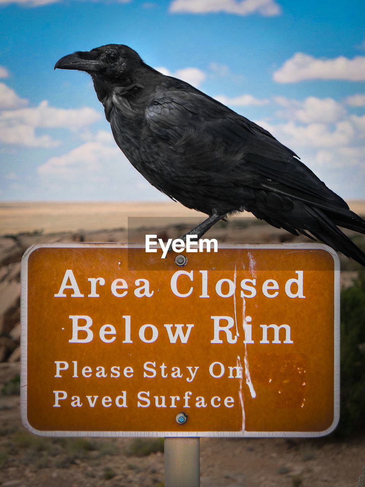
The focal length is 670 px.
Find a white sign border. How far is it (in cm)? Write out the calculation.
Position in the image: (183, 434)
Edges: (20, 349), (339, 354)
Span in the image = √((339 - 20)² + (354 - 349)²) = 319 px
True span ≈ 45.7 cm
Distance = focal length · true span / span in the image = 670 · 45.7 / 319 = 96.0 cm
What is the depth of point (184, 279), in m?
0.986
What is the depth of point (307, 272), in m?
0.987
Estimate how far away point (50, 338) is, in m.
0.969
